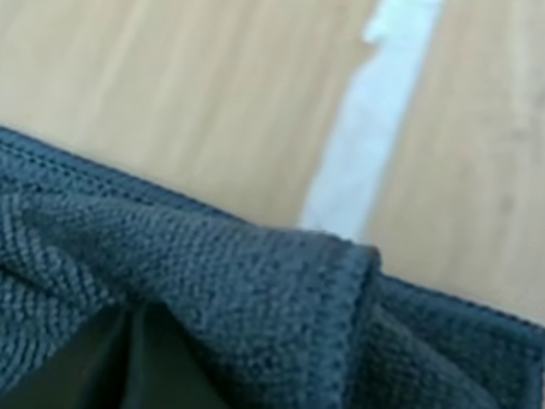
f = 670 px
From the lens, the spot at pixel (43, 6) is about 14 cm away.
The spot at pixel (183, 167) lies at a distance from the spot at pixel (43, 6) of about 5 cm.
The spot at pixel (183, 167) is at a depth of 13 cm.
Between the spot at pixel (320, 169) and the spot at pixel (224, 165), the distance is 2 cm.
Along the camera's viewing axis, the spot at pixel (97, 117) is 13 cm out.
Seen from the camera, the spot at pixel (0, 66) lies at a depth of 13 cm.
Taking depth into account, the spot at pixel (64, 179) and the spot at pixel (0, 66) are 3 cm apart.
